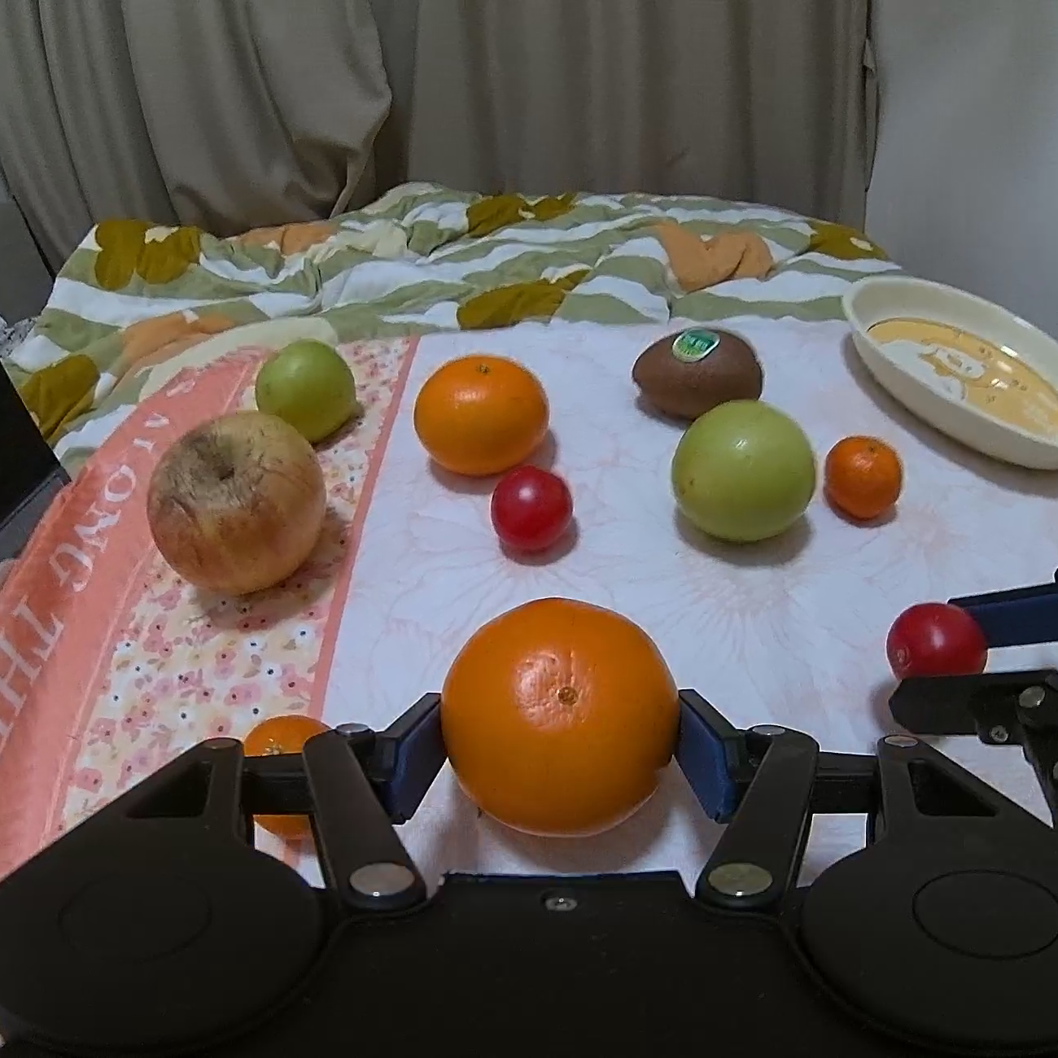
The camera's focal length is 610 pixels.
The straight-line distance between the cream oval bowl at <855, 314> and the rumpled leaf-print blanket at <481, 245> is 31.0 inches.
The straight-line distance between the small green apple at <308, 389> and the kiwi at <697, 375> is 7.2 inches.
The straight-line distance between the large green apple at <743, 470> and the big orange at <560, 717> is 4.9 inches.
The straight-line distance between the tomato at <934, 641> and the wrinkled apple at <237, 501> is 8.9 inches.
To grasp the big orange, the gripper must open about 2.1 inches.
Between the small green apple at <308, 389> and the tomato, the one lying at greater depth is the small green apple.
